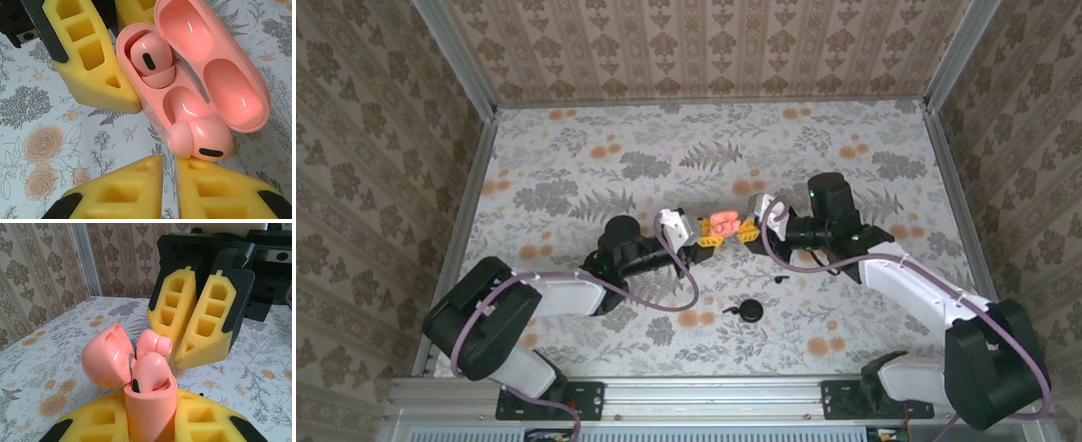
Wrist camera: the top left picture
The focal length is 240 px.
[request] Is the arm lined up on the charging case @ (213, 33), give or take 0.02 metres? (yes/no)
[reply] no
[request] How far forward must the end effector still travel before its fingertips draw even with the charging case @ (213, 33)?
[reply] roughly 0.4 inches
